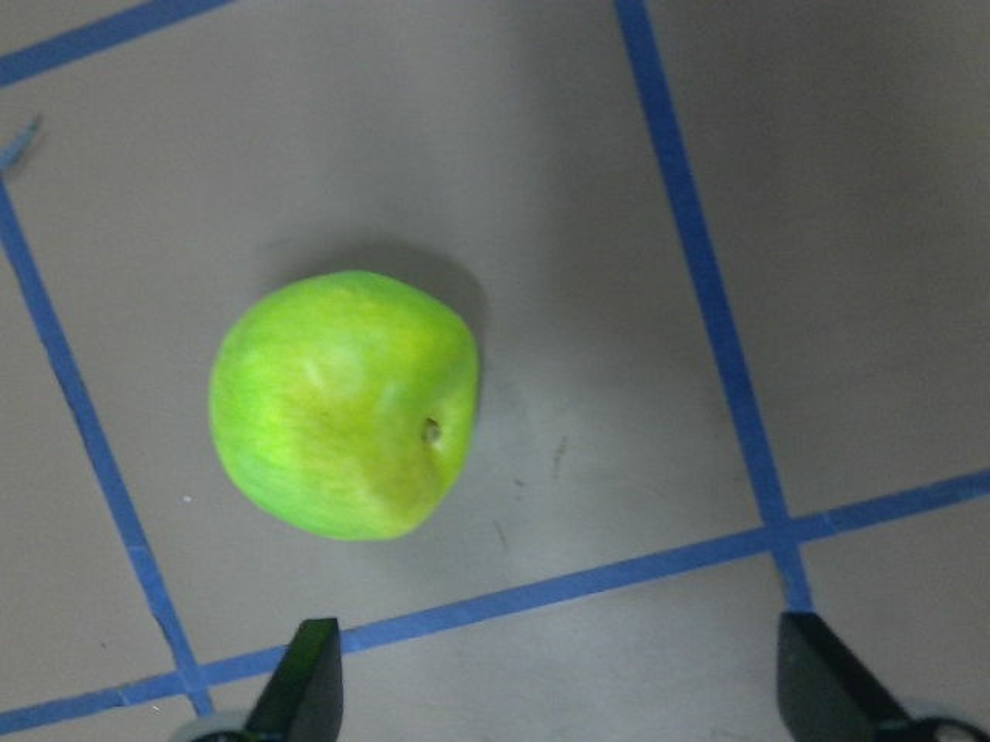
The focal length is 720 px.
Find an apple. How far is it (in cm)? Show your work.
Position in the image: (345, 377)
Endpoints: (315, 533), (368, 272)
Span in the image = √((368 - 315)² + (533 - 272)²) = 266 px
Real span ≈ 8.1 cm
Distance = focal length · real span / span in the image = 720 · 8.1 / 266 = 21.9 cm
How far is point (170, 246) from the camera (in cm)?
26.2
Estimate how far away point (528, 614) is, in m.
0.280
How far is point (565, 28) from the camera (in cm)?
24.1
